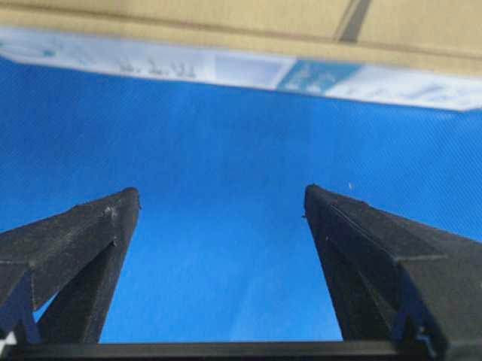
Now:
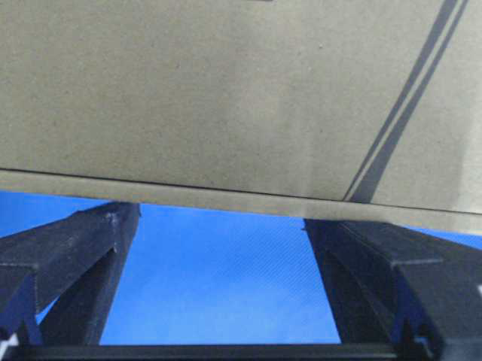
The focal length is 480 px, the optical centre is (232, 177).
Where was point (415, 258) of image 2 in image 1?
on the gripper
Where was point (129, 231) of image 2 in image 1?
on the gripper
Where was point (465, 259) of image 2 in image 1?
on the gripper
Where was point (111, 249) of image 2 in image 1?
on the gripper
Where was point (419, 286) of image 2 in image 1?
on the gripper
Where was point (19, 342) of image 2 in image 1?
on the gripper
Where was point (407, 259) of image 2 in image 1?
on the gripper
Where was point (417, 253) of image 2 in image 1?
on the gripper
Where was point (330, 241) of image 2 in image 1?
on the gripper
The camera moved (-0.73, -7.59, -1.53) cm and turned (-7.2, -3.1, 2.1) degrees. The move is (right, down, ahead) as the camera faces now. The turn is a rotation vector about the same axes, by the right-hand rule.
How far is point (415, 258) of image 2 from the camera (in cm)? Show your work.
In image 1: it moves with the camera, so can't triangulate
Depth ≈ 9.8 cm
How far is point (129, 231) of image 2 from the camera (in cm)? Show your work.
In image 1: it moves with the camera, so can't triangulate
Depth ≈ 15.3 cm
